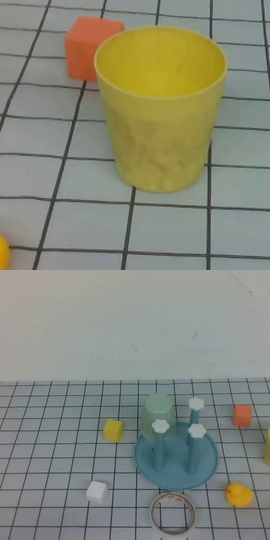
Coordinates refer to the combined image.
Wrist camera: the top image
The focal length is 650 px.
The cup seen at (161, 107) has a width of 6.5 cm.
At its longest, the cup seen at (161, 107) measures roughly 10.4 cm.
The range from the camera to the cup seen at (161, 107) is 35.1 cm.
